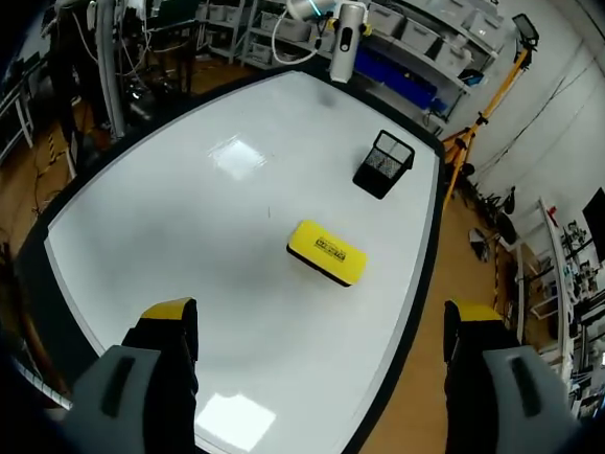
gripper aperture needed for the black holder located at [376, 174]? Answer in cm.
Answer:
Close to 7.1 centimeters.
